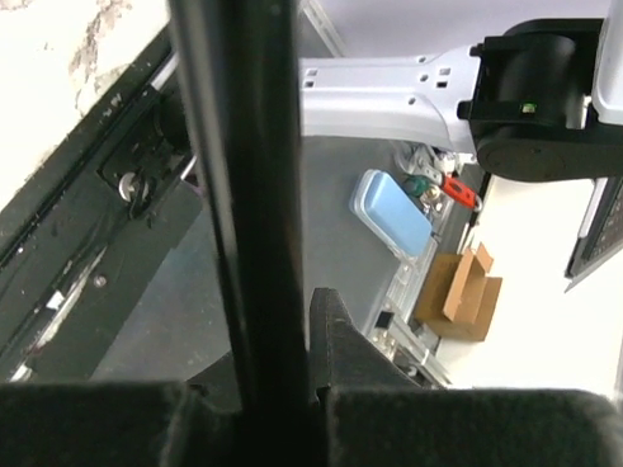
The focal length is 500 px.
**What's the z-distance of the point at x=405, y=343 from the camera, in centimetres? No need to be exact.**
Somewhere near 85 cm.

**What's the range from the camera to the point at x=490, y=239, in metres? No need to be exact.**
I'd say 2.70 m.

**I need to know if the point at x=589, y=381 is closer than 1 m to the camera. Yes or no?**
no

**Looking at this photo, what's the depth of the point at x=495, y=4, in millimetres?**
Maybe 595 mm.

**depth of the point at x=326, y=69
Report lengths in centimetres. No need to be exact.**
Maybe 43 cm.

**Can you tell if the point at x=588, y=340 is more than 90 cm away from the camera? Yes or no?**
yes

